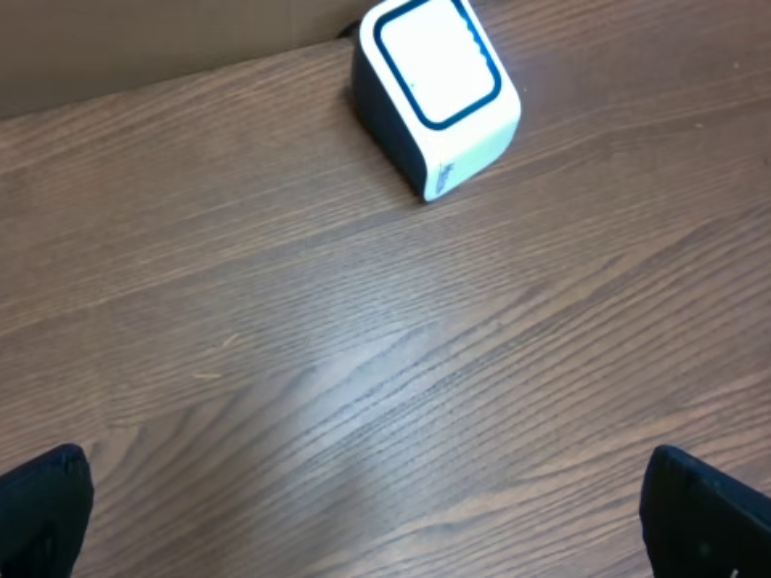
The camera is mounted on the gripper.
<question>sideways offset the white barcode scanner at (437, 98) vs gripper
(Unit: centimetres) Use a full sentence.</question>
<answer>To line the gripper up with the white barcode scanner at (437, 98), it needs to move 5.3 centimetres right.</answer>
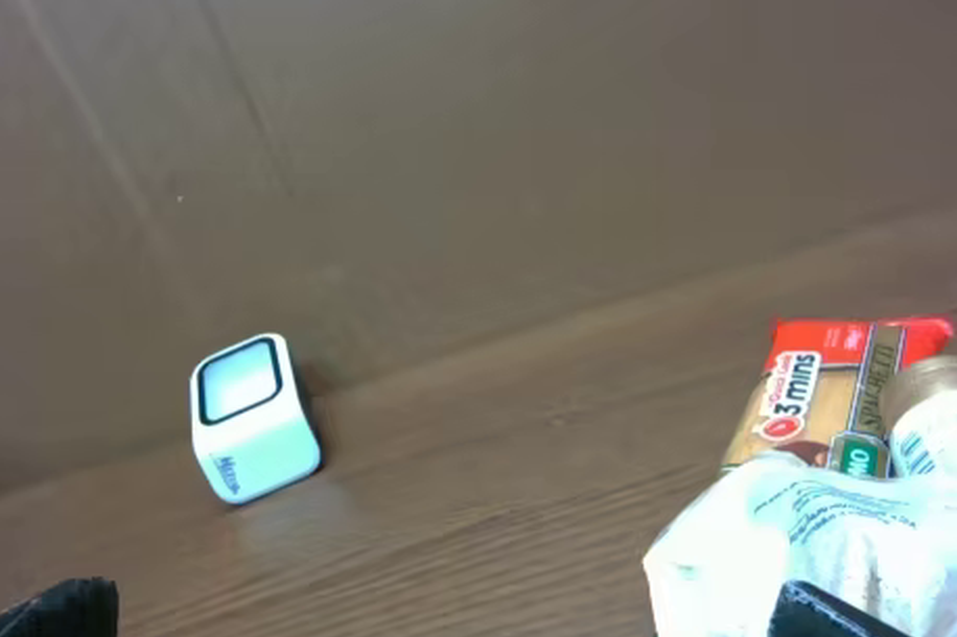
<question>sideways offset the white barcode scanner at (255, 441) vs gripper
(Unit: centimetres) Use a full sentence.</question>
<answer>To line the gripper up with the white barcode scanner at (255, 441), it needs to move 14.2 centimetres left.</answer>
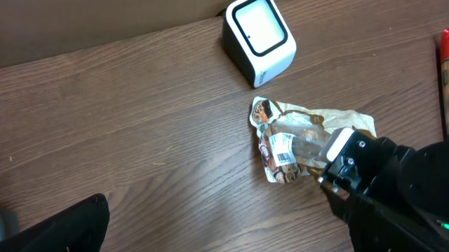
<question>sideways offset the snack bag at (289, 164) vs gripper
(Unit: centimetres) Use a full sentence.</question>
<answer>To line the gripper up with the snack bag at (289, 164), it needs to move 9.3 centimetres right.</answer>
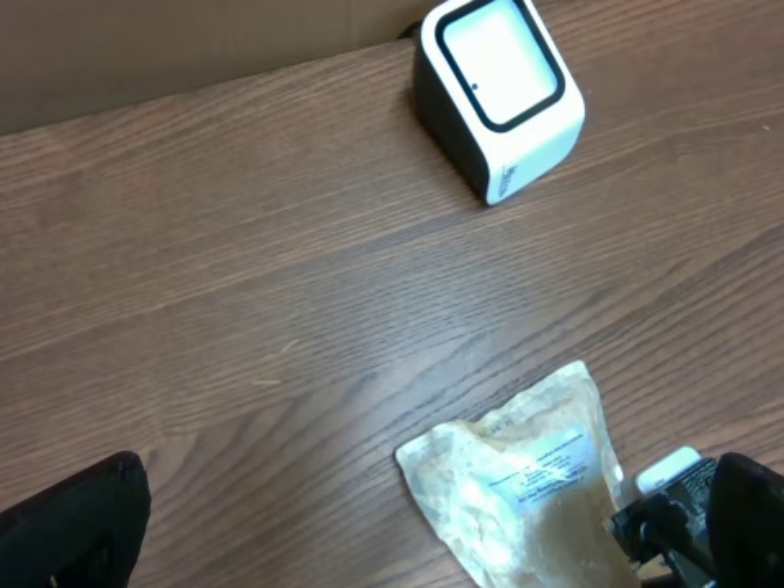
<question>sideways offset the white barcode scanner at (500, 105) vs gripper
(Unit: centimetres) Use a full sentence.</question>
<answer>To line the gripper up with the white barcode scanner at (500, 105), it needs to move 5.3 centimetres right.</answer>
